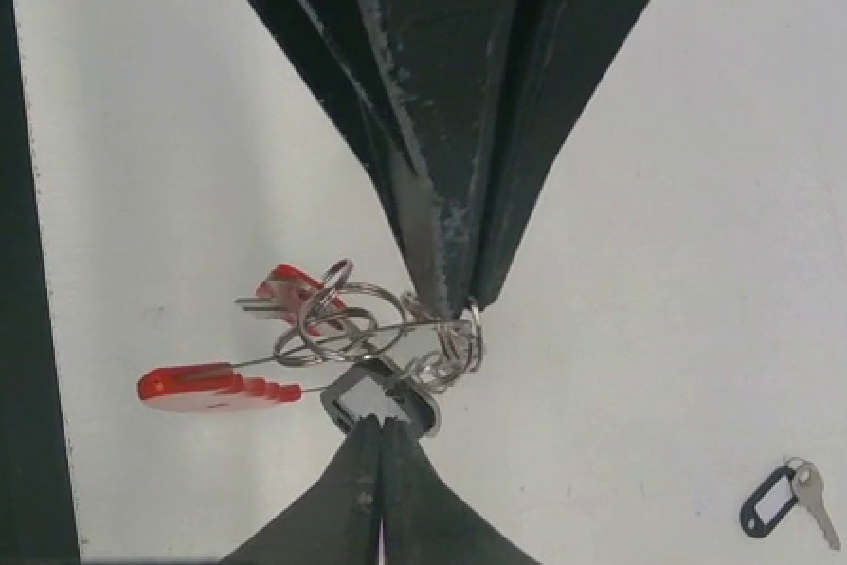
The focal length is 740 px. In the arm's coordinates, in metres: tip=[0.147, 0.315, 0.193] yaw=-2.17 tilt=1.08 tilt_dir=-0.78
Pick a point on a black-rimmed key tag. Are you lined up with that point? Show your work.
Black-rimmed key tag: at (774, 501)
Going straight down, the gripper lands at: (248, 457)
Offset right in the image: about 0.286 m
Offset up in the image: about -0.022 m
Image right, in the arm's axes = (cos(yaw), sin(yaw)) = (cos(-2.17), sin(-2.17)) = (-0.564, -0.826)
Image up, in the arm's axes = (-sin(yaw), cos(yaw)) = (0.826, -0.564)
Move = offset right * image right + offset up * image up = 0.286 * (-0.564, -0.826) + (-0.022) * (0.826, -0.564) = (-0.179, -0.224) m
New position = tip + move = (0.147, 0.315) + (-0.179, -0.224) = (-0.032, 0.091) m
Length of the move = sqrt((-0.179)^2 + (-0.224)^2) = 0.287 m
Lined up (within 0.02 m)? 0.287 >= 0.02, so no
